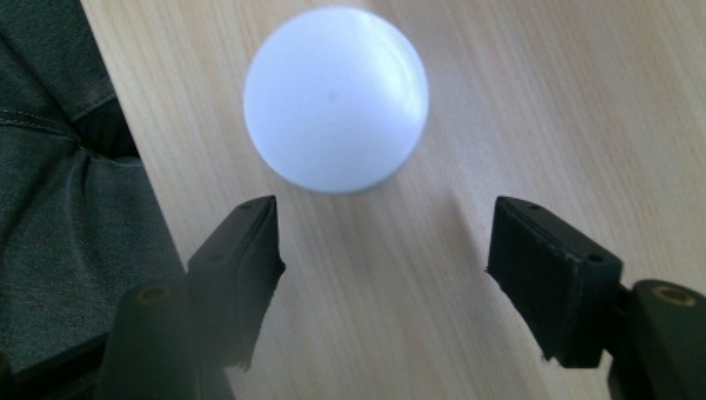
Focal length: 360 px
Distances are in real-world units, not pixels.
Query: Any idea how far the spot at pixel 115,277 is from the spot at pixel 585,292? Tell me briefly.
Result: About 0.225 m, straight-line.
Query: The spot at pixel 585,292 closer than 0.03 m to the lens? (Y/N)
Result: N
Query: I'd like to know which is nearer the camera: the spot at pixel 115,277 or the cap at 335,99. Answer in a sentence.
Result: The cap at 335,99 is nearer.
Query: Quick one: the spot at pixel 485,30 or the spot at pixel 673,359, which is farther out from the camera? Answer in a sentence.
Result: My answer is the spot at pixel 485,30.
